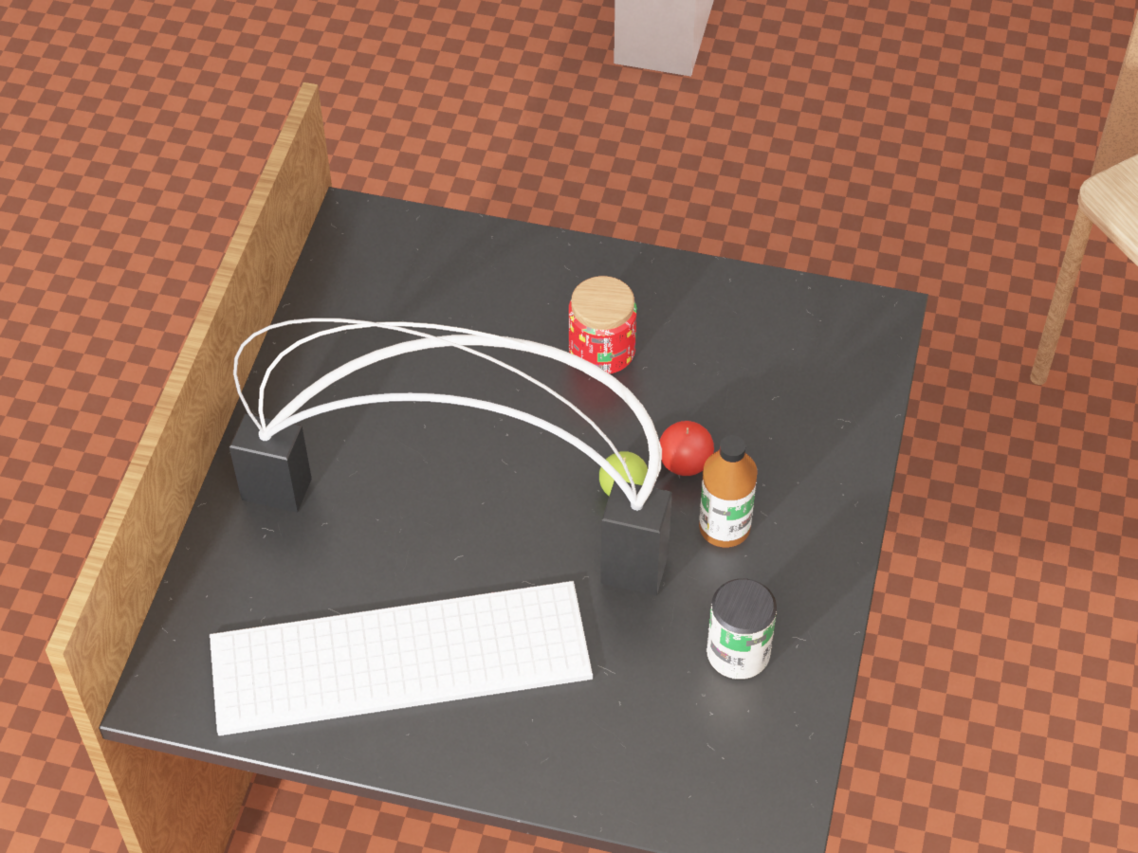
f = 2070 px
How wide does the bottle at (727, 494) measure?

about 6 cm

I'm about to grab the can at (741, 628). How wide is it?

about 7 cm

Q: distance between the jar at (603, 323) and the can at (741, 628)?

about 47 cm

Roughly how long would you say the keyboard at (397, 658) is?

about 43 cm

